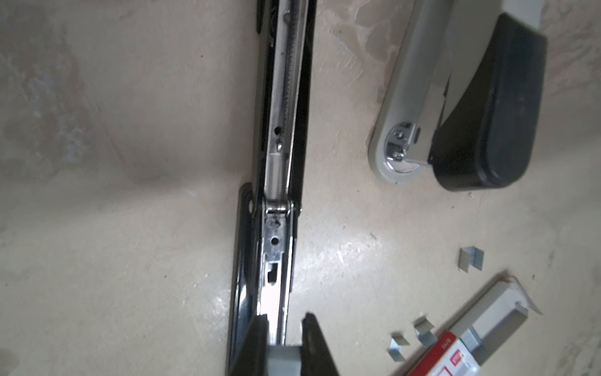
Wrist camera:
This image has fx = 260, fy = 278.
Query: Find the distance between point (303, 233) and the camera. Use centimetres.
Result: Point (303, 233) sits about 16.5 centimetres away.
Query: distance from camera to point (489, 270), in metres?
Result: I'd say 0.217 metres.
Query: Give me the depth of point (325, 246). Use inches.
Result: 6.8 inches, roughly.
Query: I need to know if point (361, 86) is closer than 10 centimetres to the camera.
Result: no
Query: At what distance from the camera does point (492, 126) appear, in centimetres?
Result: Roughly 10.4 centimetres from the viewpoint.
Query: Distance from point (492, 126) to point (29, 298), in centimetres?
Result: That's roughly 22.6 centimetres.
